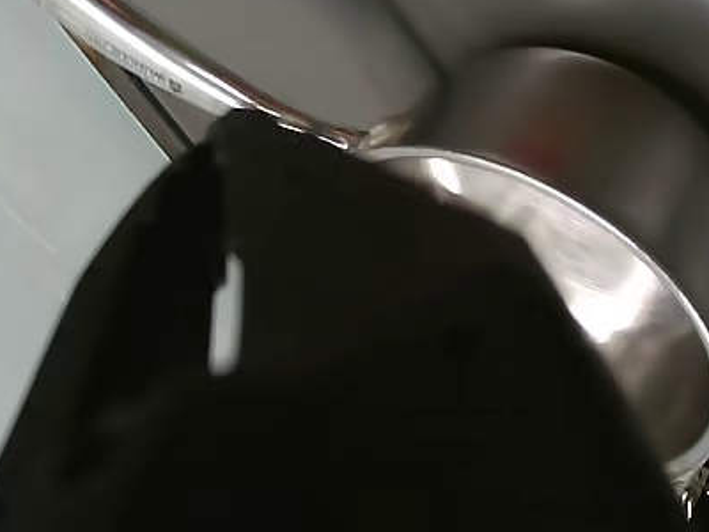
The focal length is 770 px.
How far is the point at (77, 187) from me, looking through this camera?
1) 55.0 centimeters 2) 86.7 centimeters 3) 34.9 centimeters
1
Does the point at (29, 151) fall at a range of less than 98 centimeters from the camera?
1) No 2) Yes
2
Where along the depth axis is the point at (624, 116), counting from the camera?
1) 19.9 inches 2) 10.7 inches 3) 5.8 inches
2
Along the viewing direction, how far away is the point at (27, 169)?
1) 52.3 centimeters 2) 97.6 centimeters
1
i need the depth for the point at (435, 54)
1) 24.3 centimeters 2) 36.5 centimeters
2
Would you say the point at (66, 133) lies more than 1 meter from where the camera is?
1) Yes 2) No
2
